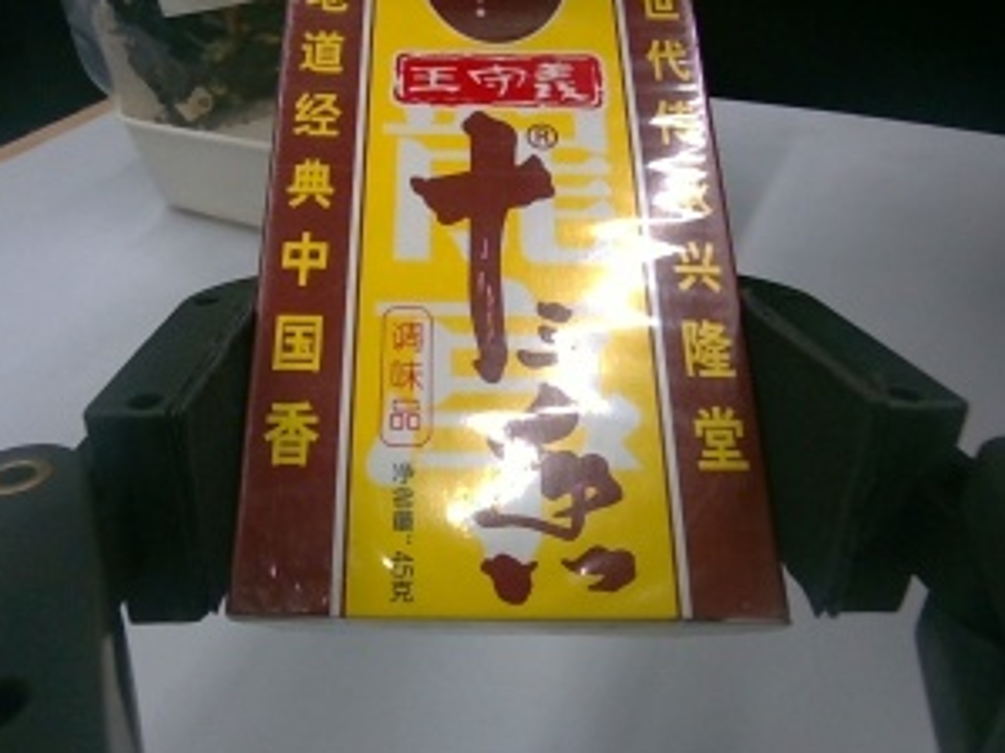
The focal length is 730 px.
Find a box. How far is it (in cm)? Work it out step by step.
Position in the image: (502, 462)
Edges: (260, 295), (737, 295)
Size in pixels = 737 - 260 = 477 px
Physical size ≈ 5.3 cm
Distance = focal length · physical size / size in pixels = 730 · 5.3 / 477 = 8.1 cm
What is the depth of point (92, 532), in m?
0.057
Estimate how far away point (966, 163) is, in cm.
34.5
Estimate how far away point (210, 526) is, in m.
0.070
